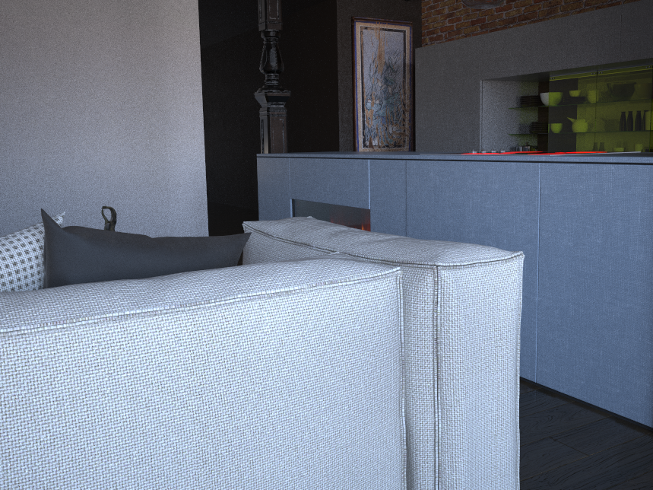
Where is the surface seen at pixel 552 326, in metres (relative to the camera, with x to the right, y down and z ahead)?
(0.80, 0.29, 2.38)

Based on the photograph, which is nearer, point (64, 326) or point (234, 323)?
point (64, 326)

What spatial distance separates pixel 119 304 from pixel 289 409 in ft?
1.16

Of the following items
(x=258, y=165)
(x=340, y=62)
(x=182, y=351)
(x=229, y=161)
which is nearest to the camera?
(x=182, y=351)

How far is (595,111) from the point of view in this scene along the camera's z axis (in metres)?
5.22

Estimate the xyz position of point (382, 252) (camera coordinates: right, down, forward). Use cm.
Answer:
(13, 2, 159)

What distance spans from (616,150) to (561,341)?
128 inches

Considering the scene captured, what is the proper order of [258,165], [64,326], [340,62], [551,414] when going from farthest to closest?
[340,62] → [258,165] → [551,414] → [64,326]

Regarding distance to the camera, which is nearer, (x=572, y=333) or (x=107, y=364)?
(x=107, y=364)

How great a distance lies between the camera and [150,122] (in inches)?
245

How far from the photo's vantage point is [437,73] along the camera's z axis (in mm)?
6321

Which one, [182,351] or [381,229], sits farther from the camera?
[381,229]

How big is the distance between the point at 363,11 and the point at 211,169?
4.39 meters

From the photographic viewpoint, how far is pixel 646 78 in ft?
15.8

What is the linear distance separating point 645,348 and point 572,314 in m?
0.28

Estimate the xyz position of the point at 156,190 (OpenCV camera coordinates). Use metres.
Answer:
(-1.58, -0.51, 6.32)

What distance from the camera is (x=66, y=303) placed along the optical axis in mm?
1116

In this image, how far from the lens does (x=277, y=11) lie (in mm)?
4633

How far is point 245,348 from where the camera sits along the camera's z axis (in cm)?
119

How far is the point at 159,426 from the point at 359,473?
43 centimetres

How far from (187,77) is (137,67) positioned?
46cm

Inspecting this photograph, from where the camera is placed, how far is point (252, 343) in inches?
47.3

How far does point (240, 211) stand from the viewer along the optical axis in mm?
9266
